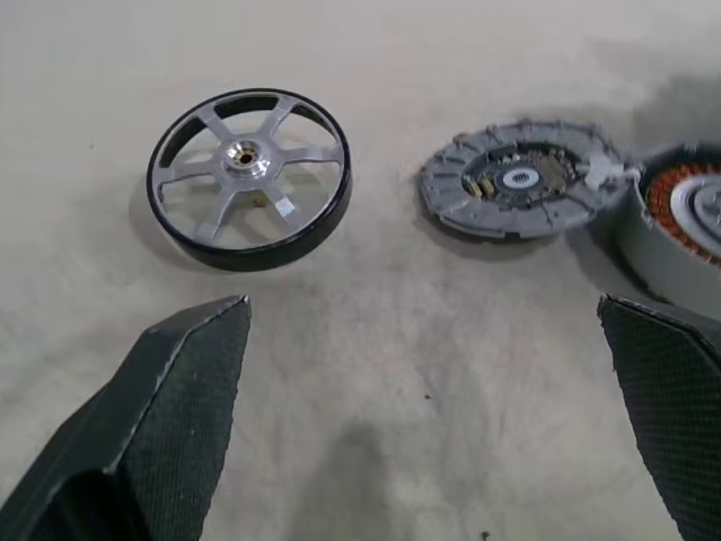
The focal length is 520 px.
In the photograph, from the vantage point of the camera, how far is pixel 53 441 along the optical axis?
61 millimetres

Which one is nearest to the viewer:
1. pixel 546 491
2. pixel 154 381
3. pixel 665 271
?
pixel 154 381

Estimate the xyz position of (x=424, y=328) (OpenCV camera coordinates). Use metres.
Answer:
(0.024, 0.021, 0.185)

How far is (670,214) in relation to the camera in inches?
7.81

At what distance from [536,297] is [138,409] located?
6.39 inches

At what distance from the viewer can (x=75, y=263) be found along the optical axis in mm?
206

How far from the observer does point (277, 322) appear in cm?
18.8

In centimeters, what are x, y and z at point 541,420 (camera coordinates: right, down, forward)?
(5.8, 4.8, 16.1)

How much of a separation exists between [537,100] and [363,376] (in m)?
0.203

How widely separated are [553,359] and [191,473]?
0.453ft

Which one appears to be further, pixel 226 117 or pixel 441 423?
pixel 226 117

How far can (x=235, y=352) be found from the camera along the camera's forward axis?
0.097 meters

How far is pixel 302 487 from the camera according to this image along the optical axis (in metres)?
0.149

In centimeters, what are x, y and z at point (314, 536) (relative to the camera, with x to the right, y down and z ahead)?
(-1.3, 7.4, 14.1)

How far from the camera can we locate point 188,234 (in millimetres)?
205

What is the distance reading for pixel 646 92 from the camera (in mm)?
296

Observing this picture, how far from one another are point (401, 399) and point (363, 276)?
0.054 metres

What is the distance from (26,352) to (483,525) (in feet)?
0.526

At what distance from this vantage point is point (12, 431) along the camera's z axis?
0.161 metres

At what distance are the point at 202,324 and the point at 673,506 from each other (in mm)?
78

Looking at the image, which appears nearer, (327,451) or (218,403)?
(218,403)

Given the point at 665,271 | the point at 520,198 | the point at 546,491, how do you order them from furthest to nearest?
the point at 520,198 > the point at 665,271 > the point at 546,491

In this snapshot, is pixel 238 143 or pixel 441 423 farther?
pixel 238 143
